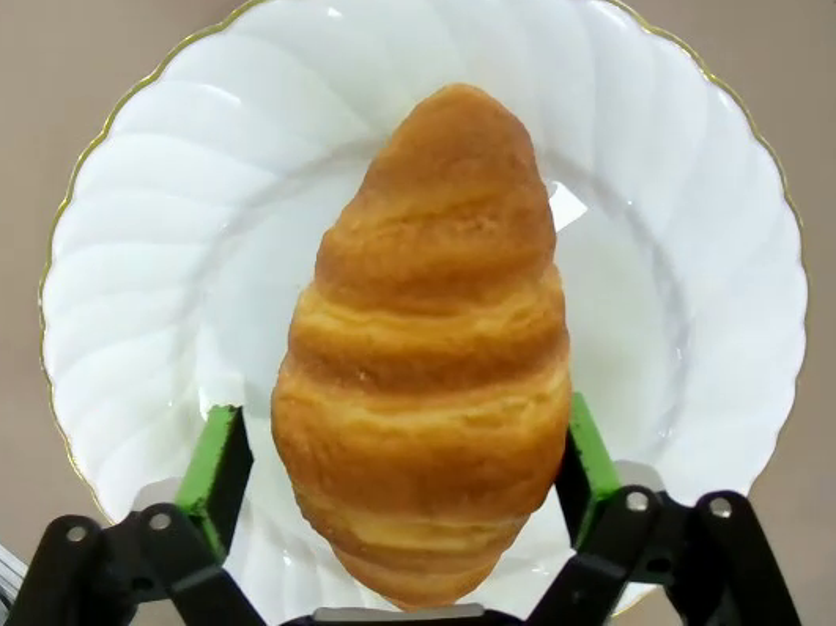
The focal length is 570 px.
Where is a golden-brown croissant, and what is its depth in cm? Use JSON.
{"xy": [424, 343], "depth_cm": 10.4}
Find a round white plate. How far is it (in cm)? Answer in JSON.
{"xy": [177, 184], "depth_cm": 13.0}
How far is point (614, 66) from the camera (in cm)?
11.3
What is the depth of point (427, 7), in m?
0.11
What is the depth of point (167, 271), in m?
0.14
